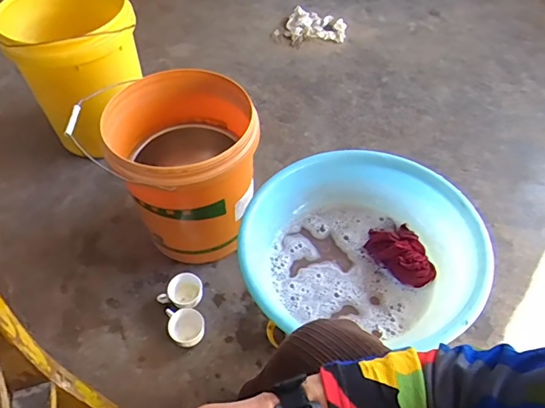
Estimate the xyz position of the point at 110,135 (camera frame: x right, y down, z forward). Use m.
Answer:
(-0.344, -0.145, 0.964)

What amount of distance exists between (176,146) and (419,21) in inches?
48.47

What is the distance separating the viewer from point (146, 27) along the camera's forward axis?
1.670 m

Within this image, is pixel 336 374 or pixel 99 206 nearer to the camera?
pixel 336 374

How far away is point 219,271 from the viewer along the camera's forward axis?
41.23 inches

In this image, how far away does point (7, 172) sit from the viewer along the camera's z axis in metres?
1.260

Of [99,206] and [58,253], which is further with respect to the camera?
[99,206]

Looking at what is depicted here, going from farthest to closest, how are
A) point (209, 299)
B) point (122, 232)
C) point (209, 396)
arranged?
point (122, 232)
point (209, 299)
point (209, 396)

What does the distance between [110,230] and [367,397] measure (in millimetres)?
916

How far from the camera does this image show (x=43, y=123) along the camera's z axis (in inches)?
52.56

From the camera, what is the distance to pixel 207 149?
1.051 metres

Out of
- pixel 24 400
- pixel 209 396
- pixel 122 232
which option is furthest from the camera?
pixel 122 232

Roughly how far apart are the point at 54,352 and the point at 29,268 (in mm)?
237

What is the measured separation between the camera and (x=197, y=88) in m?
0.967

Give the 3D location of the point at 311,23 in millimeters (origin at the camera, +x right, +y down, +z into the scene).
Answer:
(146, -671, 1683)

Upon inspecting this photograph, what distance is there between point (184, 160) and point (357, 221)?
0.463 metres

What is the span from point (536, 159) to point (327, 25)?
33.99 inches

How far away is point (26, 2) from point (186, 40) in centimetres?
56.0

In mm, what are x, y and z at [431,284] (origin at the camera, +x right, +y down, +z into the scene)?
(247, 125, 705)

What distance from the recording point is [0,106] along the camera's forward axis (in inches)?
56.02

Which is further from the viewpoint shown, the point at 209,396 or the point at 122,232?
the point at 122,232

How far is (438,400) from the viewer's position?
1.112 ft

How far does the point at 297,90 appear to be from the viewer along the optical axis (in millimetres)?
1474
